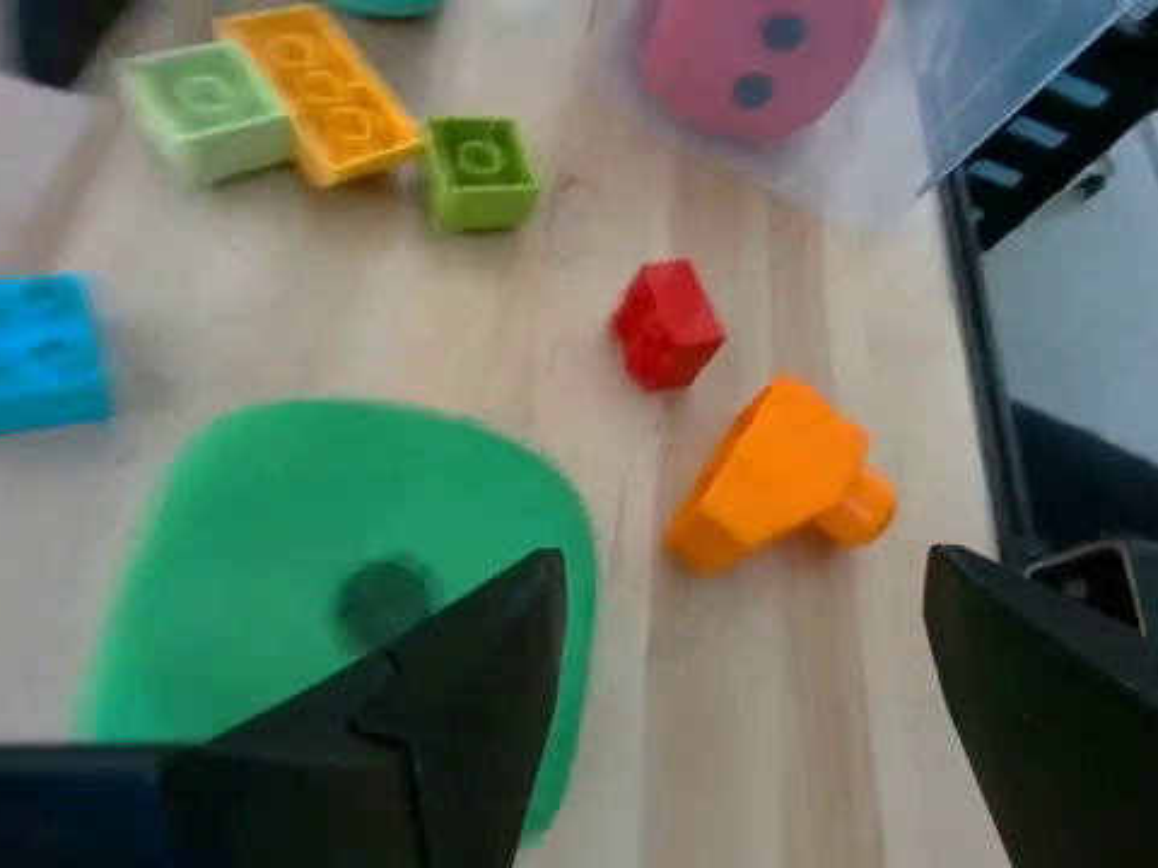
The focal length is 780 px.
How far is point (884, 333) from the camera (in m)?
0.33
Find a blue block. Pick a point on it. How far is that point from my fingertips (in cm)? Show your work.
Where the fingertips would meet: at (754, 577), depth ≈ 11.0 cm
Blue block: at (13, 353), depth ≈ 18.0 cm
Forward = object depth - fingertip depth = 18.0 - 11.0 = 7.0 cm
Right of the fingertips ≈ -16.6 cm
Down from the fingertips ≈ -4.0 cm
Distance = √(forward² + right² + down²) = √(7.0² + (-16.6)² + (-4.0)²) = 18.5 cm
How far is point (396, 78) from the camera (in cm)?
28.7
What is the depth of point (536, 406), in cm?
25.2
